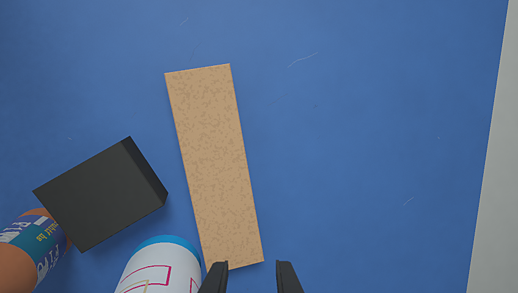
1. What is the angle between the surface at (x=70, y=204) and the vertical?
90°.
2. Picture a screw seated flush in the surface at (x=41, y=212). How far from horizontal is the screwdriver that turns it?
0°.
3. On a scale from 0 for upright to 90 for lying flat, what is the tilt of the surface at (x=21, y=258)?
0°.
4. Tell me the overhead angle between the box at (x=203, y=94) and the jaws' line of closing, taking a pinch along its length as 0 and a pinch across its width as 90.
81°.
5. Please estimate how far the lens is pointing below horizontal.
76°.
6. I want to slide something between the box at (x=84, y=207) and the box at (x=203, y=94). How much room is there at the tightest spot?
0.020 m.
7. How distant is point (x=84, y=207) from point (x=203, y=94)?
0.122 m.
